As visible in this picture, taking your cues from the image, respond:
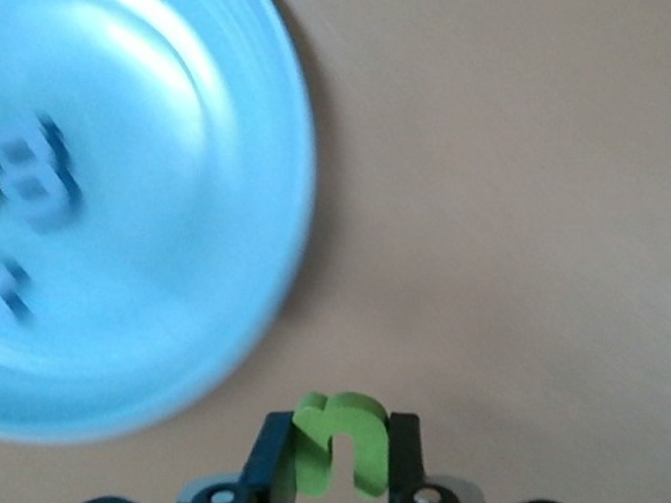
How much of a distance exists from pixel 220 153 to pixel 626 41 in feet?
0.482

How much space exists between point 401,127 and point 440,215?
3.5 centimetres

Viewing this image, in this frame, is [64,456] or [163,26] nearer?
[163,26]

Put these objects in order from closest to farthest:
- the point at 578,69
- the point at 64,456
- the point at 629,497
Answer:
the point at 578,69 → the point at 629,497 → the point at 64,456

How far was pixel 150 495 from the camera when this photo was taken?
0.258m

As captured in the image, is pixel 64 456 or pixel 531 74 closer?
pixel 531 74

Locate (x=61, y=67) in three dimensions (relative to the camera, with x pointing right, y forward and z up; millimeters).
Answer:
(-98, 231, 66)

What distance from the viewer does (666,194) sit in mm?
215

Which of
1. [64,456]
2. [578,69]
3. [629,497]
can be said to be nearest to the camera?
[578,69]

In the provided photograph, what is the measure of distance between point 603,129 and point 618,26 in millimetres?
35

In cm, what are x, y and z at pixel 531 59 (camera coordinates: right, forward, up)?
(6.9, 21.5, 6.7)

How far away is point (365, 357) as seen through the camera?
23.8cm

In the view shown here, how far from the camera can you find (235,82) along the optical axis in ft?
0.712

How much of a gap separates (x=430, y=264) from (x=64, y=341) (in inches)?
5.46

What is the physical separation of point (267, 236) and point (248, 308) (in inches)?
0.99

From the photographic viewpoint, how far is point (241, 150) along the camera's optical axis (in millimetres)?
220

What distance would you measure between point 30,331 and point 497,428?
0.179 metres

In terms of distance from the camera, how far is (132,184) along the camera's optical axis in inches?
9.19

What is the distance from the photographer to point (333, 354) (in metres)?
0.239

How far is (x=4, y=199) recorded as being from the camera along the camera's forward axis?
0.240 meters

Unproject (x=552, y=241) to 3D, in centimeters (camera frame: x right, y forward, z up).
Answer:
(7.9, 22.3, 0.4)

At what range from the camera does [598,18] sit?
21.0cm
